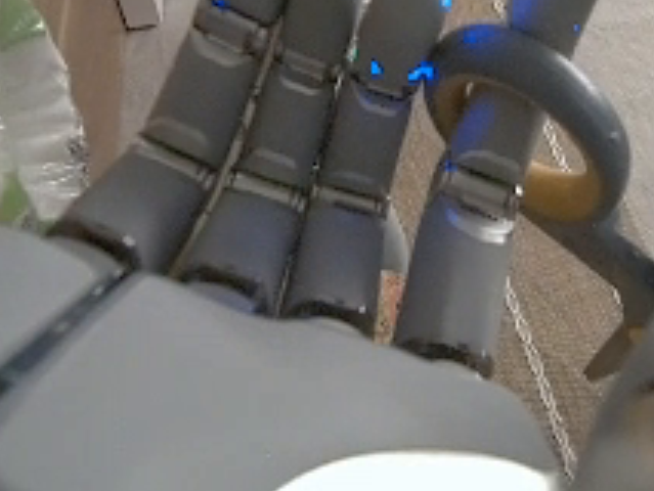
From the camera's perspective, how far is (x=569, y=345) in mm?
639

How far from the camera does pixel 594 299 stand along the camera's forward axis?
2.166 ft

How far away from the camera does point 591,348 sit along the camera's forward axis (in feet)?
2.085

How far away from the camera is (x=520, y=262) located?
68.6cm
